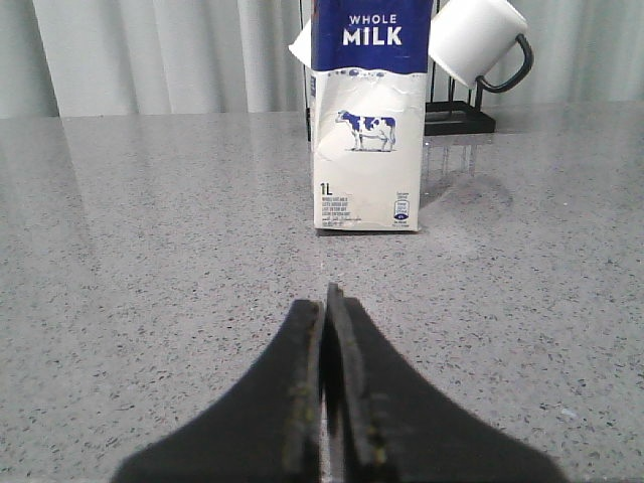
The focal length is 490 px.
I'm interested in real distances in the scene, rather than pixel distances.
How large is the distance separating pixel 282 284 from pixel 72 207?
235 mm

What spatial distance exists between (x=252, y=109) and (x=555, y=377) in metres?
0.638

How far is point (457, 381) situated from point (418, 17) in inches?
8.14

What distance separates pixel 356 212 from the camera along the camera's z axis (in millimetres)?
348

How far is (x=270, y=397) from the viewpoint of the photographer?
0.245 ft

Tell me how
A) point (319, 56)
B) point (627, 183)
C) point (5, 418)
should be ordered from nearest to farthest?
point (5, 418)
point (319, 56)
point (627, 183)

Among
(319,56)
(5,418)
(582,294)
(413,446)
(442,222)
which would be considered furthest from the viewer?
(442,222)

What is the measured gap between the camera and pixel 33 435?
202 mm

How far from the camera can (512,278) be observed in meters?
0.297

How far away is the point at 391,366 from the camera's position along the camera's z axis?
86mm

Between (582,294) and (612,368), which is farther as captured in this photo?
(582,294)

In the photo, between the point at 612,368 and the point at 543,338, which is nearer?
the point at 612,368

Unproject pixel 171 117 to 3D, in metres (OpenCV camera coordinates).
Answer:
(-0.230, -0.155, 0.754)

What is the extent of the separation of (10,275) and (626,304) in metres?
0.372

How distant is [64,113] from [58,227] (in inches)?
18.22

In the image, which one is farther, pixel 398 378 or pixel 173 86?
pixel 173 86

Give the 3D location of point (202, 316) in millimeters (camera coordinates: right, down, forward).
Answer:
(-66, 54, 273)

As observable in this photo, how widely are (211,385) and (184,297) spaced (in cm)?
8.0

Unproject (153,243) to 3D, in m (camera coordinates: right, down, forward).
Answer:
(-0.123, 0.017, 0.360)

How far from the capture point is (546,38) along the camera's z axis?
2.436ft

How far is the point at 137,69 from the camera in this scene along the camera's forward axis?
2.465 feet

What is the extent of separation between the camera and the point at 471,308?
10.64 inches

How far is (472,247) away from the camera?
13.18 inches
